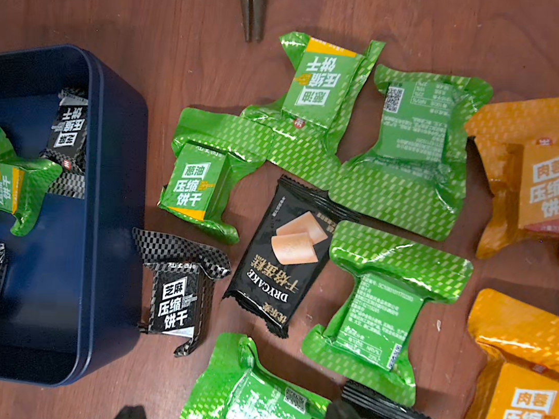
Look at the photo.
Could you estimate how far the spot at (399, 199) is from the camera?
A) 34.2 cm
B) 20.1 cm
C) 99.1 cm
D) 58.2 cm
B) 20.1 cm
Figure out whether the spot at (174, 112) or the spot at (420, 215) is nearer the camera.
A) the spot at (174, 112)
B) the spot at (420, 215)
B) the spot at (420, 215)
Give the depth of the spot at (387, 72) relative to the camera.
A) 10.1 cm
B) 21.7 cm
B) 21.7 cm
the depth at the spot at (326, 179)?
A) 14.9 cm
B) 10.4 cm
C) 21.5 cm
C) 21.5 cm
